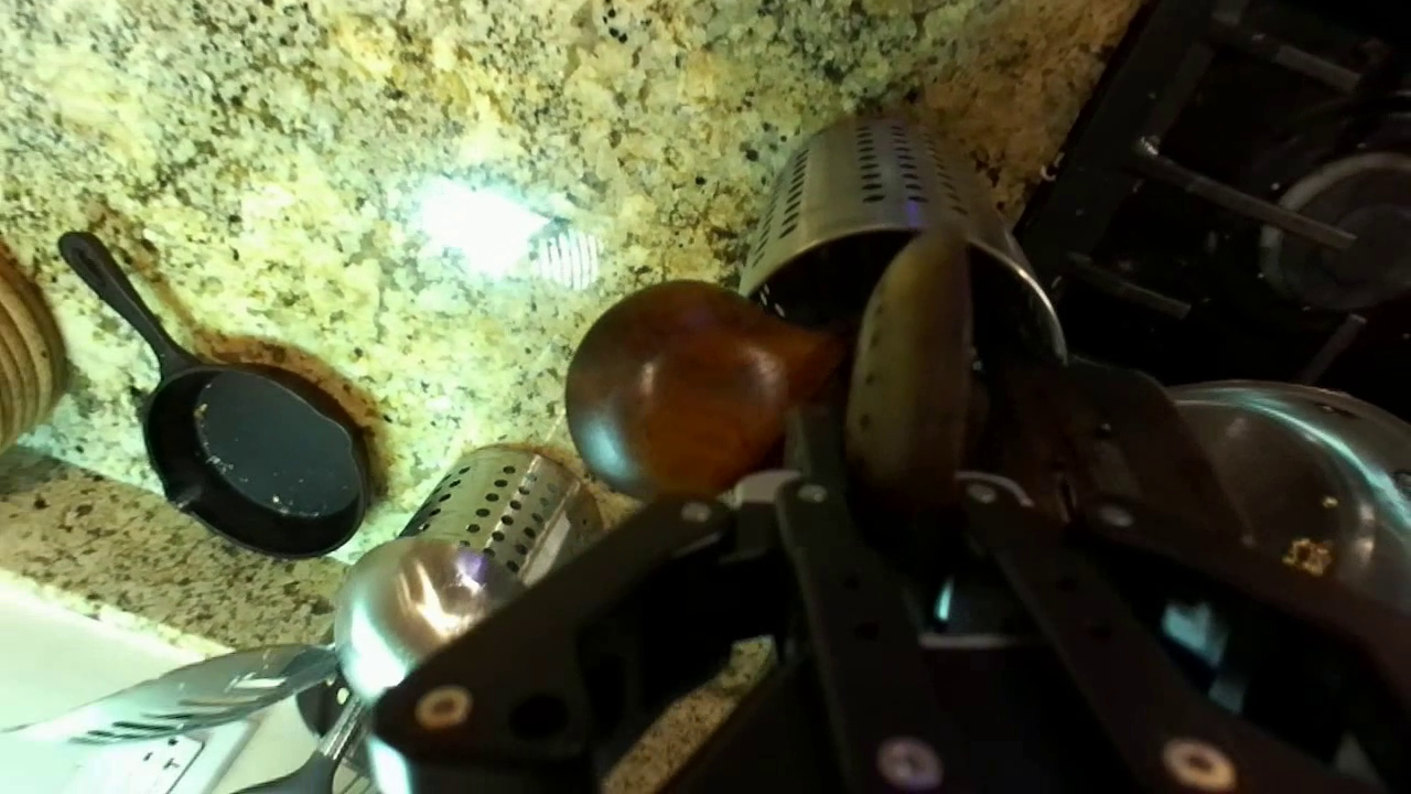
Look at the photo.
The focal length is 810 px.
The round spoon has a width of 3 inches.
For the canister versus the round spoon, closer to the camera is the round spoon.
